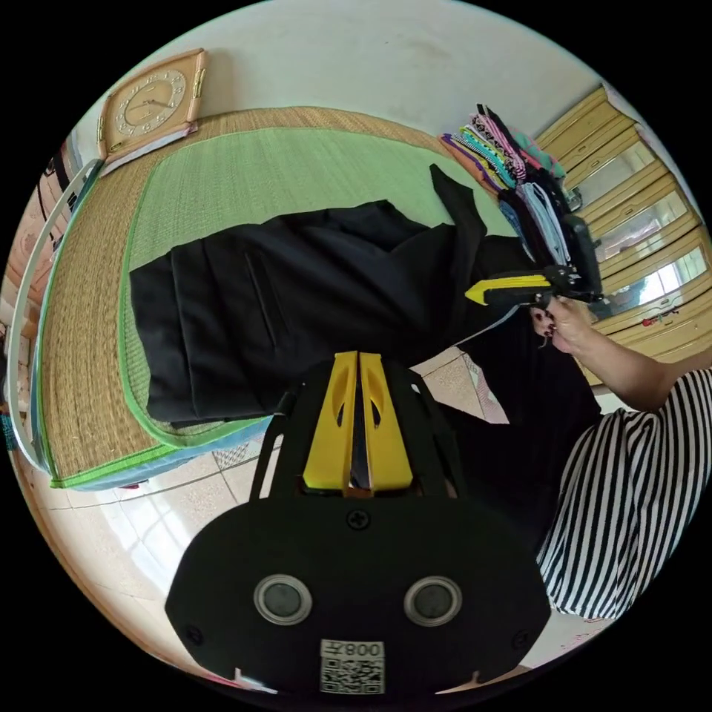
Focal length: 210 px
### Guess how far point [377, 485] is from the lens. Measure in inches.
~2.4 inches.

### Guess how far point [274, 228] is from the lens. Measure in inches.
~9.3 inches.

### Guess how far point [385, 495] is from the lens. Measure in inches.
~2.4 inches.

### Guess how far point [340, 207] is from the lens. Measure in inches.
~12.5 inches.

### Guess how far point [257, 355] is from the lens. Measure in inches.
~7.5 inches.

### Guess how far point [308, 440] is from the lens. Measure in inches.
~2.9 inches.

